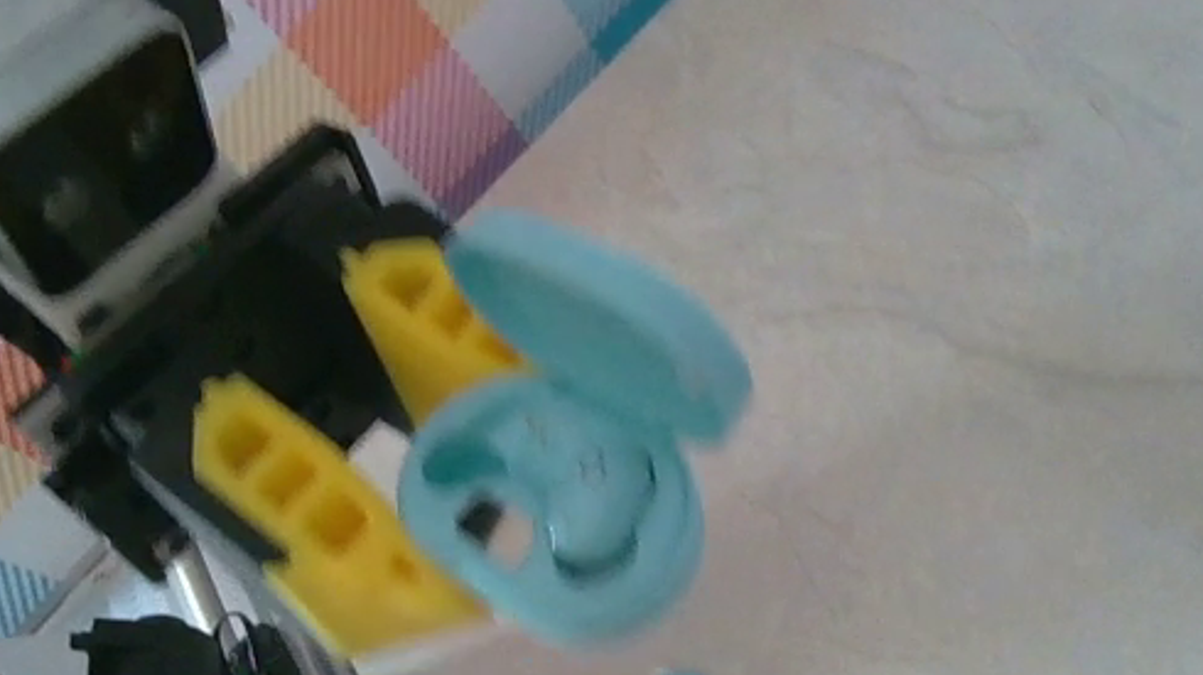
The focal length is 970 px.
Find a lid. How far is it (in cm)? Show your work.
Location: (592, 317)
Endpoints: (449, 241), (745, 400)
Apparent size = √((745 - 449)² + (400 - 241)²) = 336 px
True size ≈ 5.5 cm
Distance from the camera = focal length × true size / apparent size = 970 × 5.5 / 336 = 15.9 cm
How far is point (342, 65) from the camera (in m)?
0.673
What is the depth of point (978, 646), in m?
0.393
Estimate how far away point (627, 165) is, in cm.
64.8
